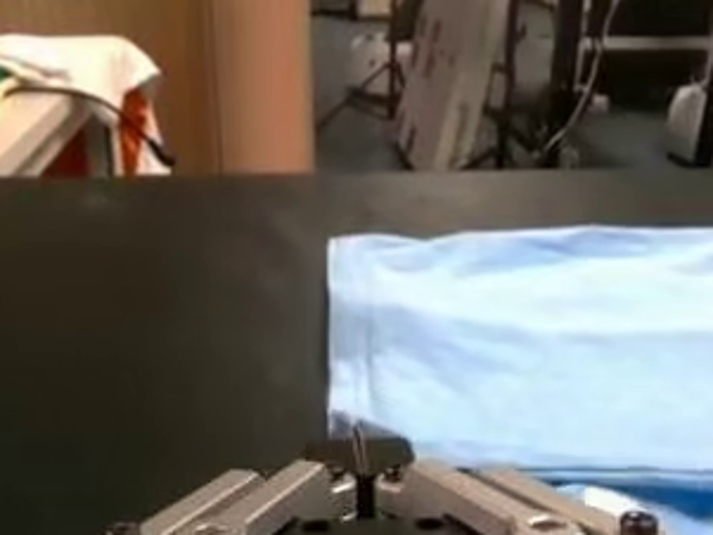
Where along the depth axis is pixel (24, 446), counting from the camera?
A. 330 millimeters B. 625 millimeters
A.

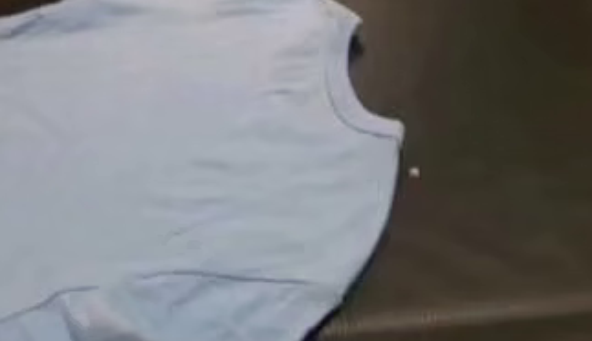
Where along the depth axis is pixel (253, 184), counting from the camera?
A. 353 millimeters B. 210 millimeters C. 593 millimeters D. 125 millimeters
A.

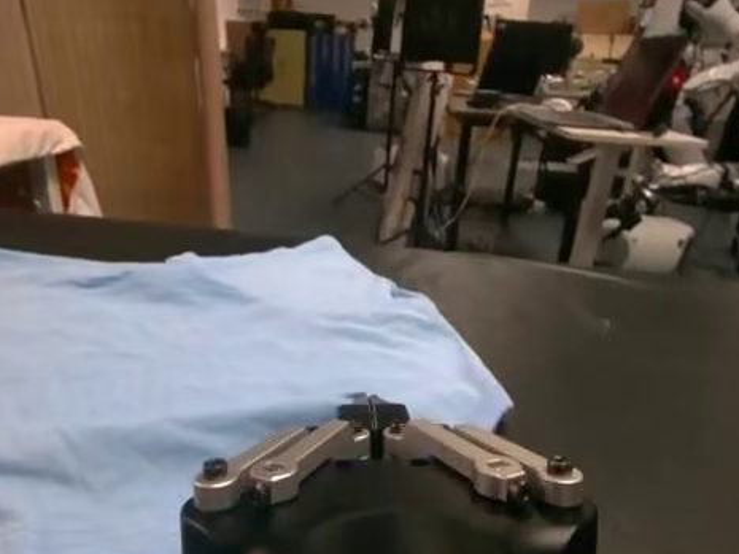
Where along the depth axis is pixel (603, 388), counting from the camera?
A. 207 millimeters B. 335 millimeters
B.

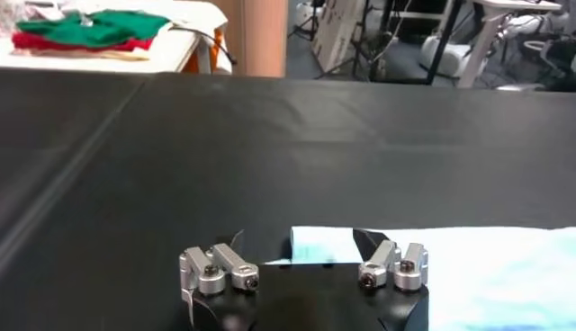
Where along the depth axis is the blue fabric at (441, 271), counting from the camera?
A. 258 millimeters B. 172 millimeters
A.

